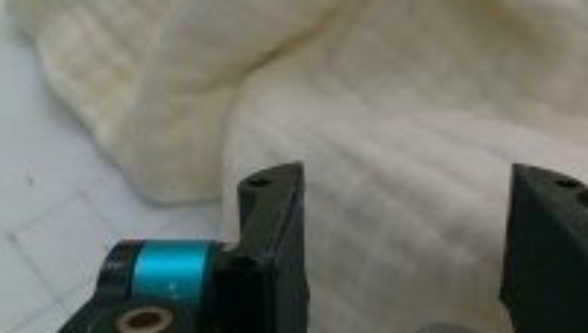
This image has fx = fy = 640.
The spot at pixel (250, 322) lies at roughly 0.073 m from the camera.
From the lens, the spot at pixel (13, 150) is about 0.182 m away.
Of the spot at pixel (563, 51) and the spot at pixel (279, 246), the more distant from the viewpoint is the spot at pixel (563, 51).
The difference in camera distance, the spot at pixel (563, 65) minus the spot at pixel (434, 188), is 0.027 m.
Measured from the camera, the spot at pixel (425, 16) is 0.158 m away.
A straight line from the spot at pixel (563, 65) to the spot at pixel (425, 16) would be 0.037 m long.
